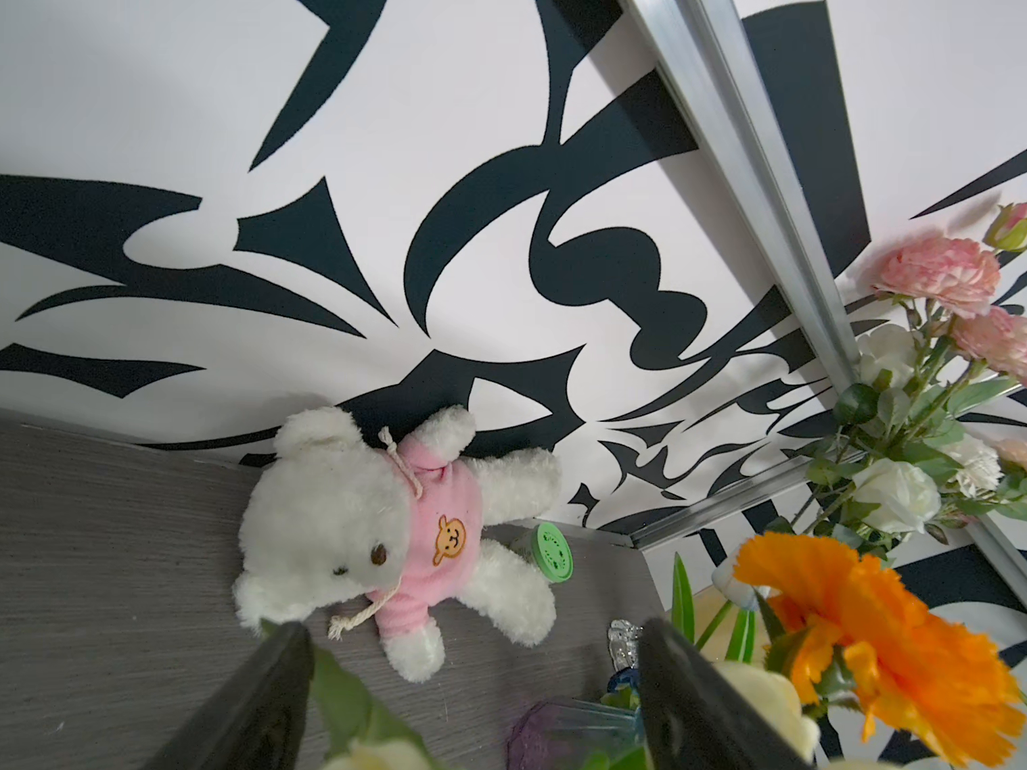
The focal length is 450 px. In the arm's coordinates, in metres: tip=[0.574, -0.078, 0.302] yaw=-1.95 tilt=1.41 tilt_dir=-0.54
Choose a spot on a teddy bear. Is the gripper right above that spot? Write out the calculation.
Teddy bear: pixel (367, 534)
Going straight down, the gripper lands: below the picture
Offset right in the picture ≈ 0.068 m
Offset up in the picture ≈ 0.141 m
Picture right, in the arm's axes = (cos(yaw), sin(yaw)) = (cos(-1.95), sin(-1.95)) = (-0.370, -0.929)
Picture up, in the arm's axes = (-sin(yaw), cos(yaw)) = (0.929, -0.370)
Move = offset right × picture right + offset up × picture up = 0.068 × (-0.370, -0.929) + 0.141 × (0.929, -0.370) = (0.106, -0.115) m
Goal = tip + move = (0.574, -0.078) + (0.106, -0.115) = (0.680, -0.193) m
Distance to move = √(0.106² + (-0.115)²) = 0.156 m
Lined up (within 0.02 m)? 0.156 ≥ 0.02, so no
